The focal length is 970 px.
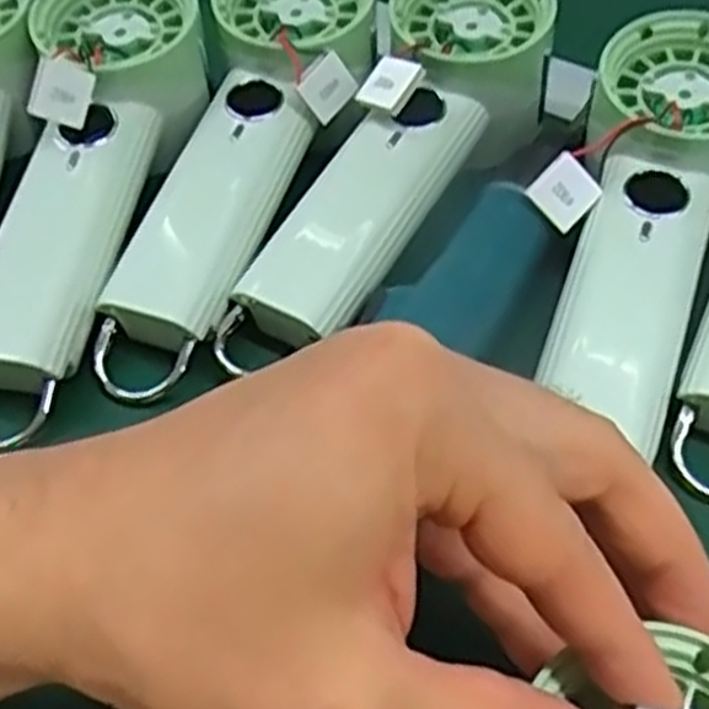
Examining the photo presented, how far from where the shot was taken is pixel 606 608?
0.191 m

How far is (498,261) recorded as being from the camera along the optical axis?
0.329 meters

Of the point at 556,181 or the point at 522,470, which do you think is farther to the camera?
the point at 556,181

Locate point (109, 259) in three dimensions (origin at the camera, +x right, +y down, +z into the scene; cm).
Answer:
(-8.4, -3.2, 33.1)

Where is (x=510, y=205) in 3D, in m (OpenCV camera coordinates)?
(0.054, -0.052, 0.334)

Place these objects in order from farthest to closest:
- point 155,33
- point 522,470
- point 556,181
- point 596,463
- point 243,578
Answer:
point 155,33 > point 556,181 > point 596,463 > point 522,470 > point 243,578

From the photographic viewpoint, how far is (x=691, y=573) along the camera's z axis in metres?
0.215

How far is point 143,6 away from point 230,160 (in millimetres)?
83

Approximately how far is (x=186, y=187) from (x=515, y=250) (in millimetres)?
120

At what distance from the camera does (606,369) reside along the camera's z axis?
29.7cm

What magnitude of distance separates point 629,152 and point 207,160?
5.92 inches

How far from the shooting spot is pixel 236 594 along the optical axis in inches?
6.09

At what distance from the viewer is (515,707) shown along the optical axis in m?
0.178

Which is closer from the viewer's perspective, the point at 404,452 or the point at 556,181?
the point at 404,452

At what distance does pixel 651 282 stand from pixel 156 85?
0.195 metres

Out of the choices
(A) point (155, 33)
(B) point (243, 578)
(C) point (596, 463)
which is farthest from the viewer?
(A) point (155, 33)

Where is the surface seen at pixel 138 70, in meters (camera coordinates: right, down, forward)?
(-0.080, -0.105, 0.356)

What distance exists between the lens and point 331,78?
1.162ft

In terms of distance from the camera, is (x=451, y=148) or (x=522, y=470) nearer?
(x=522, y=470)

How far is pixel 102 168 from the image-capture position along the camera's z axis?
343 millimetres

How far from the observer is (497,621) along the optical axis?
0.796 ft

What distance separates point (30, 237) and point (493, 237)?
0.517 feet

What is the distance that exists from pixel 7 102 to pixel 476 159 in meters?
0.182
